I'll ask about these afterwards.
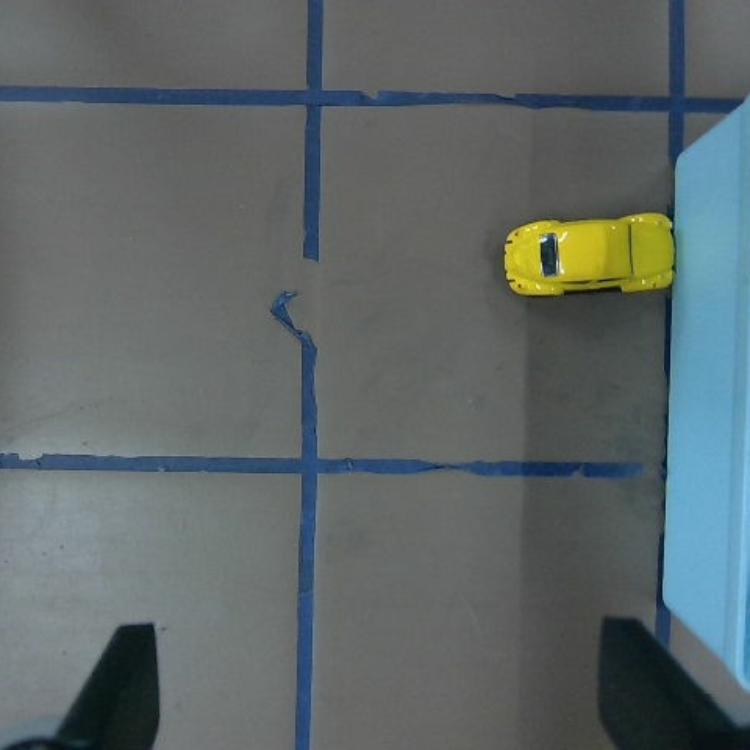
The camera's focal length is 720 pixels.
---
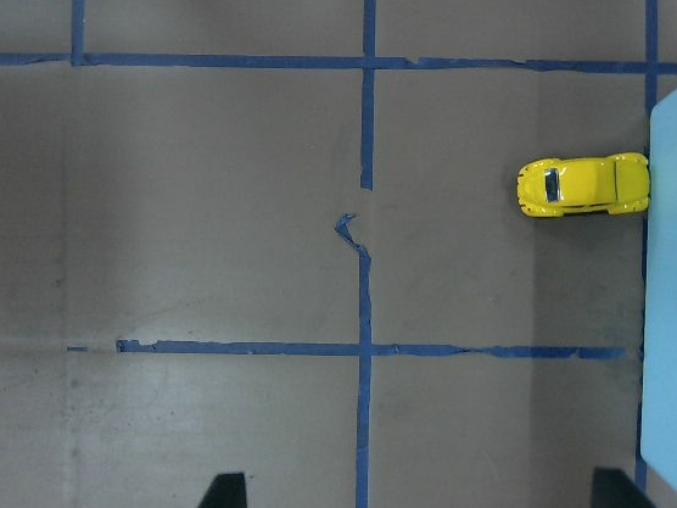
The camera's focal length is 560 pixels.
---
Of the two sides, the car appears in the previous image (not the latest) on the right.
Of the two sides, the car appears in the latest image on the right.
